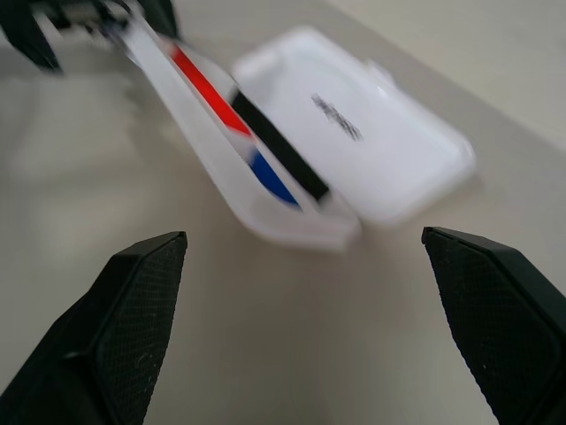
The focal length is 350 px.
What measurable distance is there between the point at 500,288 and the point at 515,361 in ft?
0.04

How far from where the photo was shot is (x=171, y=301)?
88 mm

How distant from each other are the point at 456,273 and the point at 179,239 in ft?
0.24

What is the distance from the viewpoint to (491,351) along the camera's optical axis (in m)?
0.07

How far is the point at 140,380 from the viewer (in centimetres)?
6.8

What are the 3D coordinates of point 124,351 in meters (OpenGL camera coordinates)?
(-0.028, -0.025, -0.062)

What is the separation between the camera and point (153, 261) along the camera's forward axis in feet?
0.25

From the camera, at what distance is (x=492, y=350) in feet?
0.23

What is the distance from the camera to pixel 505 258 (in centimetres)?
7.1

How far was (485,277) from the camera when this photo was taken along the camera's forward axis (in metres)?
0.07

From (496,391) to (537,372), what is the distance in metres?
0.01

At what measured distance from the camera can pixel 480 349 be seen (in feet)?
0.24

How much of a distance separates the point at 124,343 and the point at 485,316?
0.237 ft

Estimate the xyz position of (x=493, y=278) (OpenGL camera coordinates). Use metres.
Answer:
(0.044, -0.013, -0.070)

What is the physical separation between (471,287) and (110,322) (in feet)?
0.24

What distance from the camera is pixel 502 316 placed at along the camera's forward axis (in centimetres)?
6.7

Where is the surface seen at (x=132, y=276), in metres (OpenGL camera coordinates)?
(-0.029, -0.012, -0.068)
